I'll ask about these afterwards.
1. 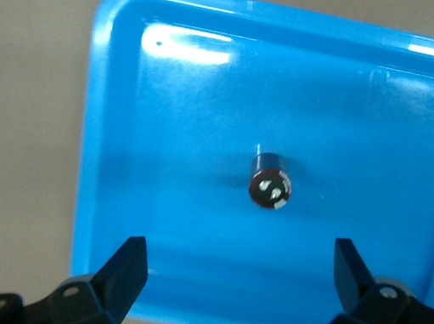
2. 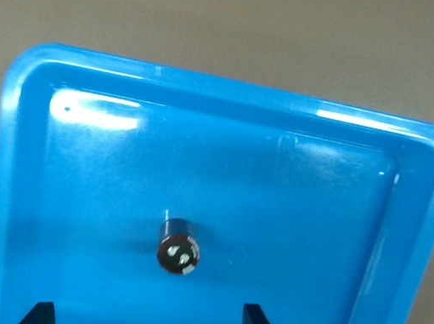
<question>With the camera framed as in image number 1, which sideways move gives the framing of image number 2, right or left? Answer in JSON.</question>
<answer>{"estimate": "right"}</answer>
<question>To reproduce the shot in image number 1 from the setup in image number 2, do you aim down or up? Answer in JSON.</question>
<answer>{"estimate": "down"}</answer>
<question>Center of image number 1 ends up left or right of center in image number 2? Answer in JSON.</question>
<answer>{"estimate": "left"}</answer>
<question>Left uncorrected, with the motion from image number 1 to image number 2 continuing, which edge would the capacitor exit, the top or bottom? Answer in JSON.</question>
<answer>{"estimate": "bottom"}</answer>
